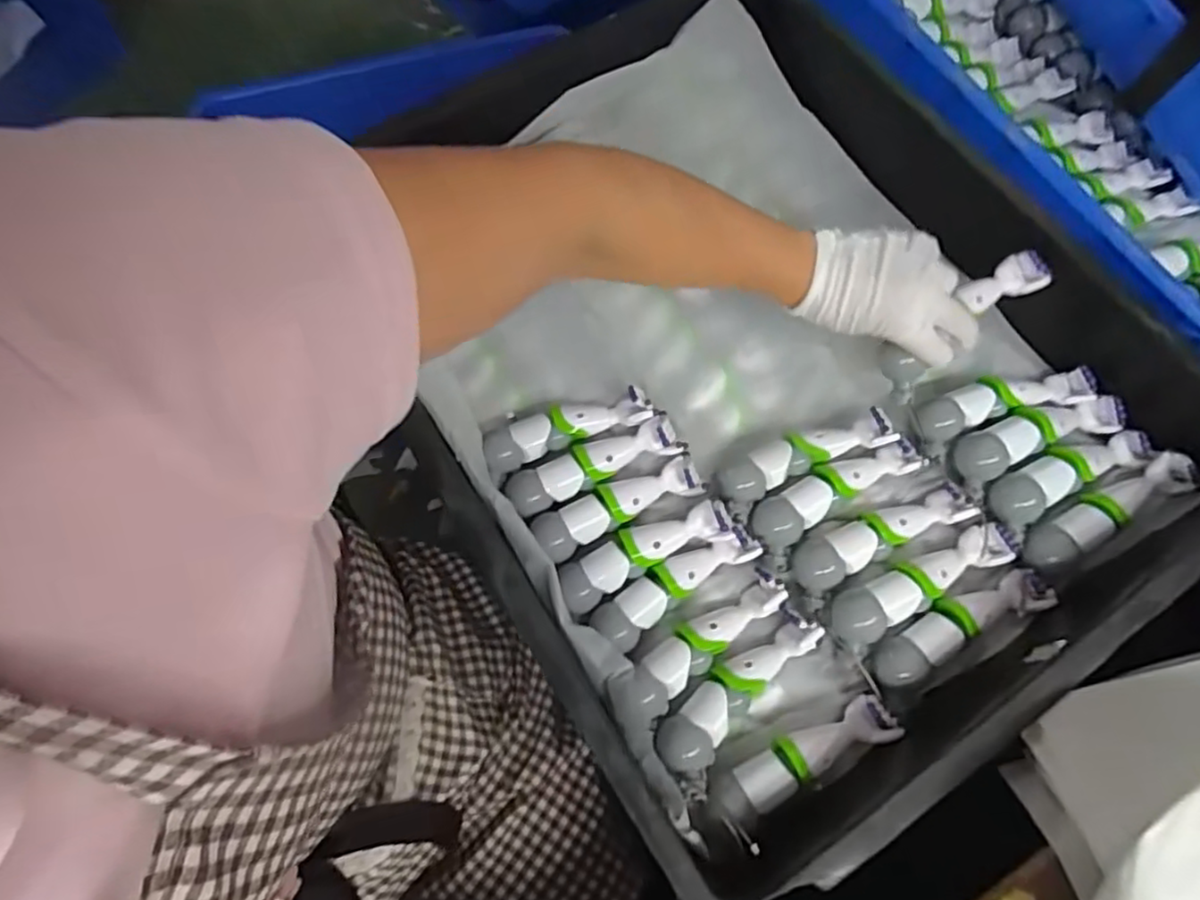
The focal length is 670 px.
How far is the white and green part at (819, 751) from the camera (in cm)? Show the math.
Opposite edges: (715, 810), (886, 711)
Actual span ≈ 12.5 cm
Span in the image = √((886 − 715)² + (810 − 711)²) = 198 px
Distance = focal length × actual span ÷ span in the image = 670 × 12.5 ÷ 198 = 42.3 cm
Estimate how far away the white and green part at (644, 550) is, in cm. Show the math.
Opposite edges: (562, 593), (724, 505)
Actual span ≈ 13.1 cm
Span in the image = √((724 − 562)² + (593 − 505)²) = 184 px
Distance = focal length × actual span ÷ span in the image = 670 × 13.1 ÷ 184 = 47.7 cm
